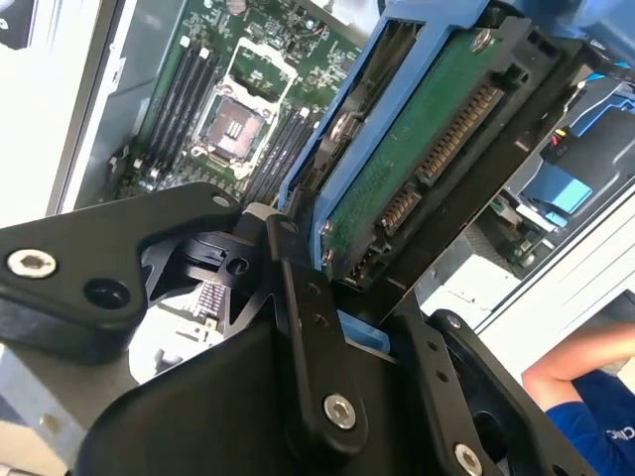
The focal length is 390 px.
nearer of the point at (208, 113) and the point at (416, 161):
point at (416, 161)
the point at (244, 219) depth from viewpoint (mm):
117
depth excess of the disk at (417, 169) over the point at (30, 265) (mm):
32
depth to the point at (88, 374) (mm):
64
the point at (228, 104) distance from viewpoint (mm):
439
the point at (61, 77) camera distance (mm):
457
